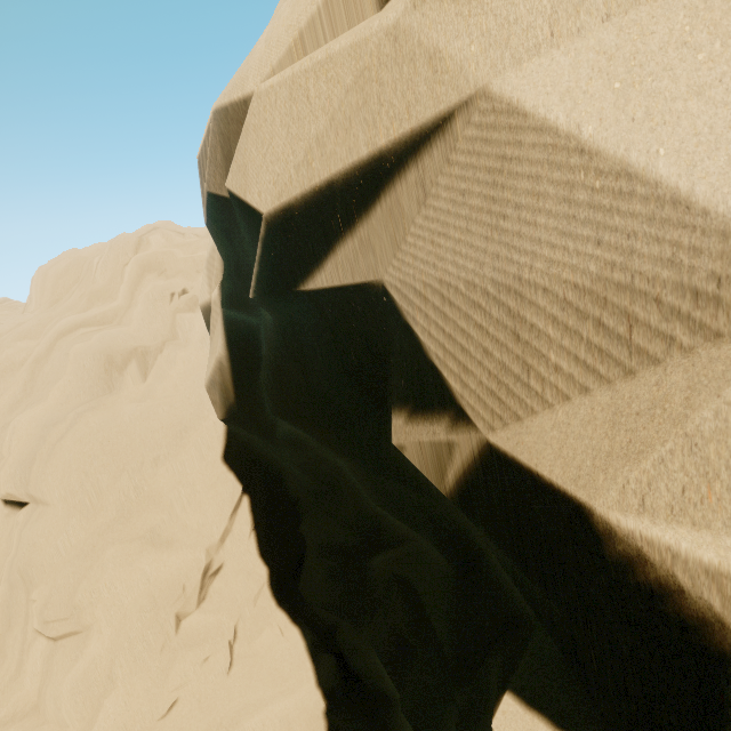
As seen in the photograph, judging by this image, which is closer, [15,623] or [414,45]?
[414,45]

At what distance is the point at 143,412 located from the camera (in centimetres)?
878

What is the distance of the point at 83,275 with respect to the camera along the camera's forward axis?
39.2 ft

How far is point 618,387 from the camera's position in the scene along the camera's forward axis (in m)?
0.95

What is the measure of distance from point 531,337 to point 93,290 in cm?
1377

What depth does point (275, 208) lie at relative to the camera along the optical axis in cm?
188

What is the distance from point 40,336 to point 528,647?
45.2 ft

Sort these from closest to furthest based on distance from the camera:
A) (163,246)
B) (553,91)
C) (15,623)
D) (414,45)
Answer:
1. (553,91)
2. (414,45)
3. (15,623)
4. (163,246)

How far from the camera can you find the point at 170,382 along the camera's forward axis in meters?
9.69

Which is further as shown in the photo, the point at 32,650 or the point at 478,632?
the point at 32,650

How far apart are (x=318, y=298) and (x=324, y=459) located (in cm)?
408

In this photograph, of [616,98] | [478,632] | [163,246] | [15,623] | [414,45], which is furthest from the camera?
[163,246]

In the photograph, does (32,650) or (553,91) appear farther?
(32,650)

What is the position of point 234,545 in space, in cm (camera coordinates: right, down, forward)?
(-332, 456, 927)

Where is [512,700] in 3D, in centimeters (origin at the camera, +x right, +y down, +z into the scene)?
(65, 148, 161)

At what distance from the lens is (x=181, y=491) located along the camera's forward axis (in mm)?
8453

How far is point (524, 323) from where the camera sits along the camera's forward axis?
1.15m

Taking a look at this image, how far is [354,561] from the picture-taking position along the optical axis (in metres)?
6.38

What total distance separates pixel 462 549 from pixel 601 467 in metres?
2.09

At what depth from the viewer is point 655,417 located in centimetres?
86

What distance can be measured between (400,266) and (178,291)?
35.4 ft

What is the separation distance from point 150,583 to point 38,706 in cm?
334

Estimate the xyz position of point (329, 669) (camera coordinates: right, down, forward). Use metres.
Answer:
(-0.86, 7.26, 8.72)
